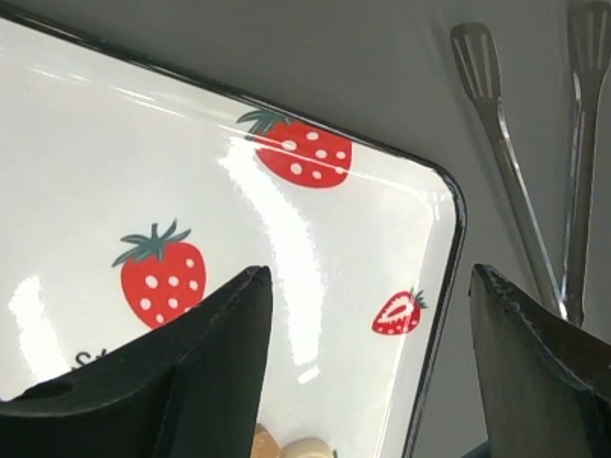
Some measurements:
> From the wrist camera view, is the tray at pixel x=100, y=143 on the gripper's left side? True or false?
True
> The tray at pixel x=100, y=143: how far in front of the fingers, along the direction the hand points? Give it in cm. Leave out the unit.
13.9
